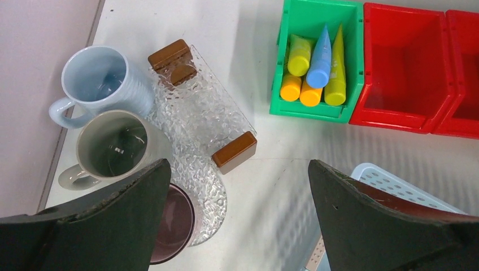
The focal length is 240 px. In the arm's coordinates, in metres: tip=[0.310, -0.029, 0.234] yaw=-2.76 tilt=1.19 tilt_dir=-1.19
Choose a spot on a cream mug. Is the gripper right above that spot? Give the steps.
Cream mug: pixel (122, 143)
Where the gripper would land: (242, 196)
Offset right in the picture ~ -0.187 m
Offset up in the picture ~ 0.078 m
Picture right, in the arm's axes = (cos(yaw), sin(yaw)) = (cos(-2.76), sin(-2.76)) = (-0.928, -0.372)
Picture up, in the arm's axes = (-sin(yaw), cos(yaw)) = (0.372, -0.928)
Move = offset right * picture right + offset up * picture up = -0.187 * (-0.928, -0.372) + 0.078 * (0.372, -0.928) = (0.203, -0.003) m
Goal = tip + move = (0.310, -0.029) + (0.203, -0.003) = (0.513, -0.032) m
Length of the move = sqrt(0.203**2 + (-0.003)**2) = 0.203 m
Lined up (within 0.02 m)? 0.203 >= 0.02, so no
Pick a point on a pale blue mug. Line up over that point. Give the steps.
Pale blue mug: pixel (105, 84)
Where the gripper would land: (242, 196)
Offset right in the picture ~ -0.224 m
Offset up in the picture ~ 0.175 m
Picture right, in the arm's axes = (cos(yaw), sin(yaw)) = (cos(-2.76), sin(-2.76)) = (-0.928, -0.372)
Picture up, in the arm's axes = (-sin(yaw), cos(yaw)) = (0.372, -0.928)
Move = offset right * picture right + offset up * picture up = -0.224 * (-0.928, -0.372) + 0.175 * (0.372, -0.928) = (0.273, -0.079) m
Goal = tip + move = (0.310, -0.029) + (0.273, -0.079) = (0.583, -0.108) m
Length of the move = sqrt(0.273**2 + (-0.079)**2) = 0.284 m
Lined up already (within 0.02 m)? 0.284 >= 0.02, so no
